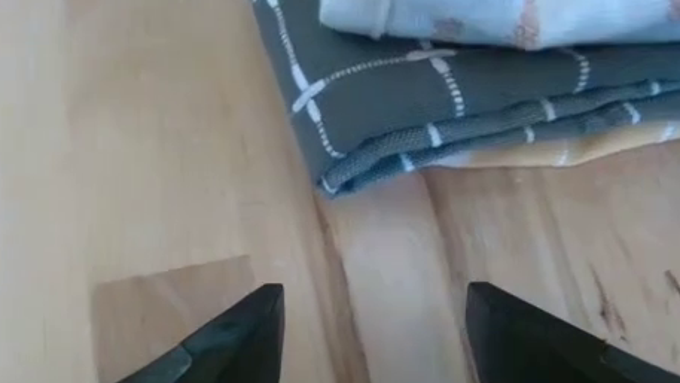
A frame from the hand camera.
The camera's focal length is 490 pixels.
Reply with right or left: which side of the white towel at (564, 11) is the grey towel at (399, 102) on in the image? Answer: left
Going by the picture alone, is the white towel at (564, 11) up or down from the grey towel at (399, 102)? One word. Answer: up
